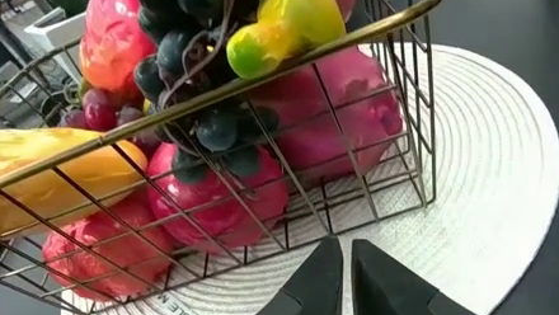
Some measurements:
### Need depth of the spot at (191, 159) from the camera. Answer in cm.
Approx. 17.8 cm

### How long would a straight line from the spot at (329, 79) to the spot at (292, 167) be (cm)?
Approx. 4.6 cm

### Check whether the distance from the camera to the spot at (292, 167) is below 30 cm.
Yes

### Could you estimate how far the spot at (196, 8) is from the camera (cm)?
Approx. 13.7 cm

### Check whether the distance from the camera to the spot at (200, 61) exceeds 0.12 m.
Yes

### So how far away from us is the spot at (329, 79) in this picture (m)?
Approx. 0.200 m

